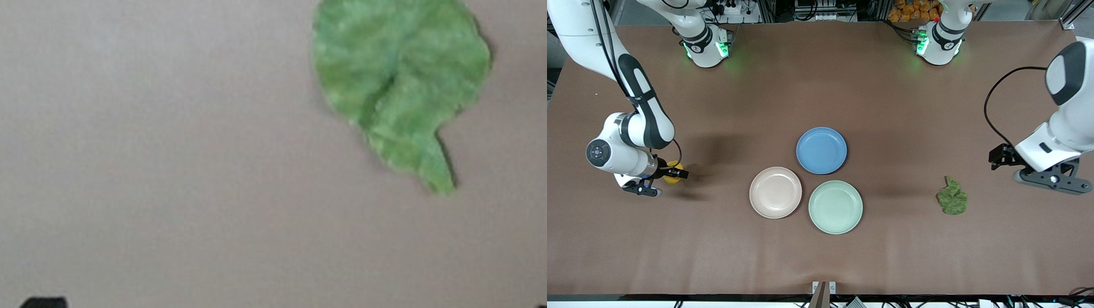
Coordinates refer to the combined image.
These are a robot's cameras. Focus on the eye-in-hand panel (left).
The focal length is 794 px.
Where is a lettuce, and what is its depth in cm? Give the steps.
Position in the image: (399, 68)
Endpoints: (351, 121), (479, 25)
Size in pixels = sqrt((479 - 351)**2 + (121 - 25)**2) = 160 px
Real size ~ 10.1 cm
Distance from the camera = focal length * real size / size in pixels = 794 * 10.1 / 160 = 50.1 cm
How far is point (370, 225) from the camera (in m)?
0.523
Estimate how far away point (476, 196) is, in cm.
51.3
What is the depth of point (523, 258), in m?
0.513
